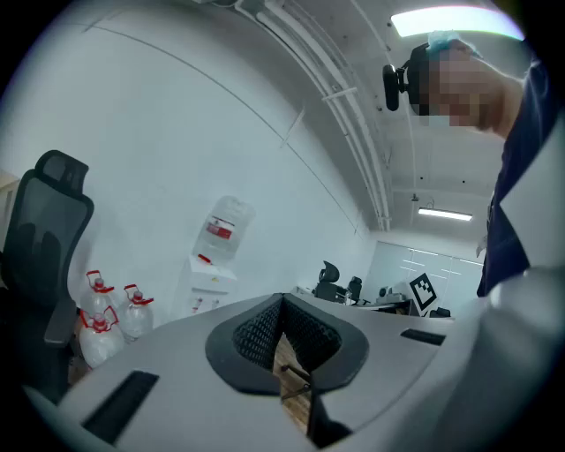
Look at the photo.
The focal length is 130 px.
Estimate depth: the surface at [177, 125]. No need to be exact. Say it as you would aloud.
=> two feet
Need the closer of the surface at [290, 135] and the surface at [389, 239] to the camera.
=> the surface at [290, 135]
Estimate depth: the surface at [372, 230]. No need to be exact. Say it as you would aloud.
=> thirteen feet
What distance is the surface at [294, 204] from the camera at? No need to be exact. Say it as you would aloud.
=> five feet
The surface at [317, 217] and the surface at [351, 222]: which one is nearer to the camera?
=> the surface at [317, 217]
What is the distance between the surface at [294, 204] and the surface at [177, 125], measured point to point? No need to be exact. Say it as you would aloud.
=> four feet
